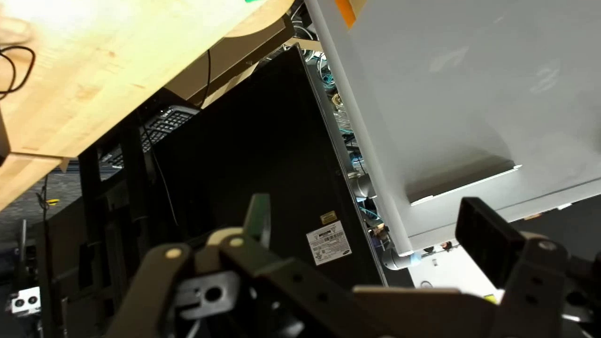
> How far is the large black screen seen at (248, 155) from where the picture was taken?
About 37.0 in from the camera.
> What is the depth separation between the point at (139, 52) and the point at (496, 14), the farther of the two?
Estimated 33.1 in.
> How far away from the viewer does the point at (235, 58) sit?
Maybe 68.1 in.
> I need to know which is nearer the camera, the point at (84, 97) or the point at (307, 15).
the point at (84, 97)
